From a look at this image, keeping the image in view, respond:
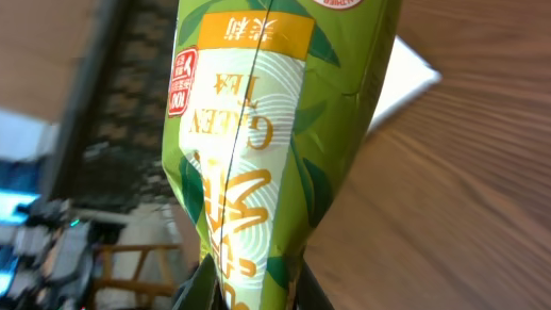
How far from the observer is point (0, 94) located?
706 mm

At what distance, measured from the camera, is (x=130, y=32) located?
394 millimetres

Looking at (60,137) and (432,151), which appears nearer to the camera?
(432,151)

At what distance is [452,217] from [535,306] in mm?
78

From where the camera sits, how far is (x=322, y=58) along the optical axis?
7.5 centimetres

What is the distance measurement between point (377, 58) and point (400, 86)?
287mm

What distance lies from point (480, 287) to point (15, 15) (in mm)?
878

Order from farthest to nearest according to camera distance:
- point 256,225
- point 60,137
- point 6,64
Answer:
point 6,64
point 60,137
point 256,225

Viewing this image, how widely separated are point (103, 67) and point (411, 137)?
0.348 meters

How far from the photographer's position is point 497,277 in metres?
0.265

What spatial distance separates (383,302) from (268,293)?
29.6cm

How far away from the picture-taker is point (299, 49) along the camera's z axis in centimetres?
7.4

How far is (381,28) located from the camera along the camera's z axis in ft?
0.263

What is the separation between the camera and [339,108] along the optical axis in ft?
0.254

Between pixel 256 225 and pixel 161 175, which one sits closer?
pixel 256 225

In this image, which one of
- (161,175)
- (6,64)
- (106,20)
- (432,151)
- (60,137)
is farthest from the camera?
(6,64)

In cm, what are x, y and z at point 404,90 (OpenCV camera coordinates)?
(12.6, -6.4, 34.5)

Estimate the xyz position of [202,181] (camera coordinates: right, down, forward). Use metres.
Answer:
(-0.017, 0.006, 0.079)

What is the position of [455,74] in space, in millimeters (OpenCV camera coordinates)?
(166, -75, 326)

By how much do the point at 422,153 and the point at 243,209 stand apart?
30.0 centimetres

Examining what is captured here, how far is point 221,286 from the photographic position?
0.075 metres

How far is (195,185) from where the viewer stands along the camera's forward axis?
3.21 inches

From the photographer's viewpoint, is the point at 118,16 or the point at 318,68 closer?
the point at 318,68
